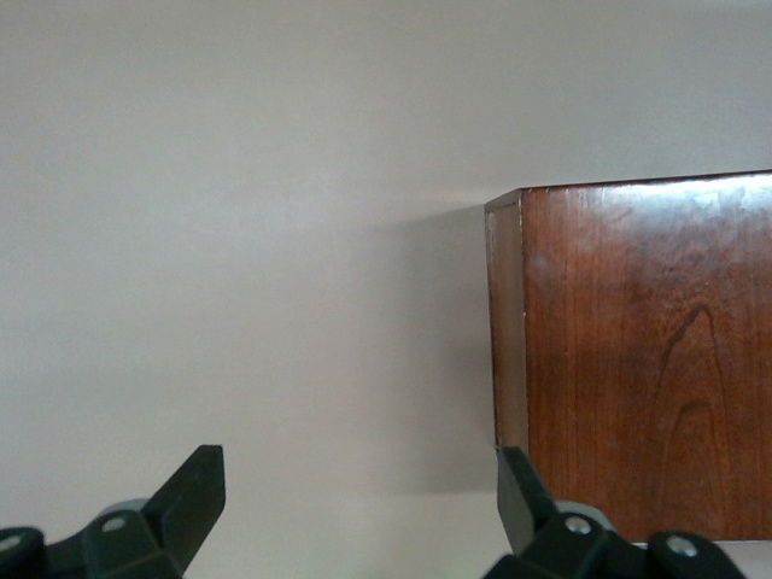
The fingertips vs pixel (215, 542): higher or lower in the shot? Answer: Higher.
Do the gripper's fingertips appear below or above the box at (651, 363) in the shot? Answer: Below.
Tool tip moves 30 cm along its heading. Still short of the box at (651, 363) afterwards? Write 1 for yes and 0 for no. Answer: 0
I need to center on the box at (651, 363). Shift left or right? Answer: Right.
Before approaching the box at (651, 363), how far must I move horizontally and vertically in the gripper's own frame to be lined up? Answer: Right by 24.7 cm; down by 2.3 cm.
